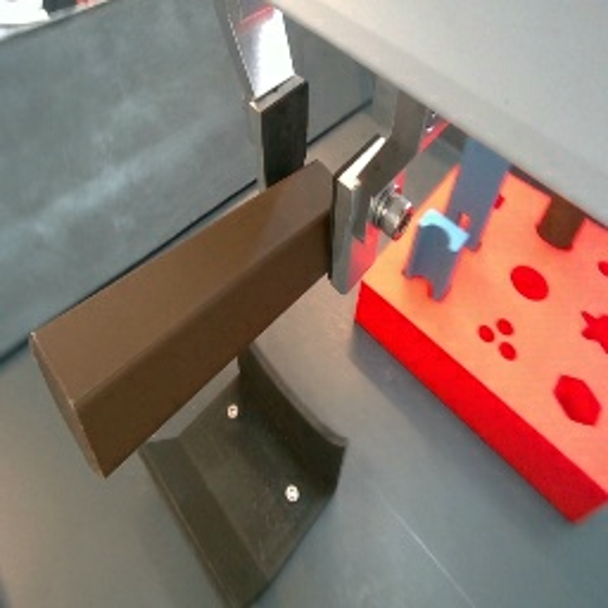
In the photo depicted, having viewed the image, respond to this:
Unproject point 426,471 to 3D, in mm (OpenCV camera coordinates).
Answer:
(112, 109, 319)

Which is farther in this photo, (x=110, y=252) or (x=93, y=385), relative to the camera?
(x=110, y=252)

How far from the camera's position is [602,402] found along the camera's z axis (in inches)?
11.74

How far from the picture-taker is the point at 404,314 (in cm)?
33.7

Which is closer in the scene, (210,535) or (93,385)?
(93,385)

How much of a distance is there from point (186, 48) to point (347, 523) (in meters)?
0.44

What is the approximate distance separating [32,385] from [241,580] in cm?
24.8

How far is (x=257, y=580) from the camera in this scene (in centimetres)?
26.5

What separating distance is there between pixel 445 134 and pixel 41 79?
52.1cm

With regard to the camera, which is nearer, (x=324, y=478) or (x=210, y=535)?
(x=210, y=535)

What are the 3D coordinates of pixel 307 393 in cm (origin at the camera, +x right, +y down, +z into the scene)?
(1.0, 6.4, 35.3)

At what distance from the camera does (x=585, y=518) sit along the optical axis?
30.3 cm

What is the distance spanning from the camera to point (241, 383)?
0.35 m

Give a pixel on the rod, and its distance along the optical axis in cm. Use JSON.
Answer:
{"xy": [203, 319], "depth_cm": 10.5}

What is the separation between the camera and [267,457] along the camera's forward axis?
0.31 m

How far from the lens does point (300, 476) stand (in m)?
0.31

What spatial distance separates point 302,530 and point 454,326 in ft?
0.61

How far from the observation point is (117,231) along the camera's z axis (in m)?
0.41
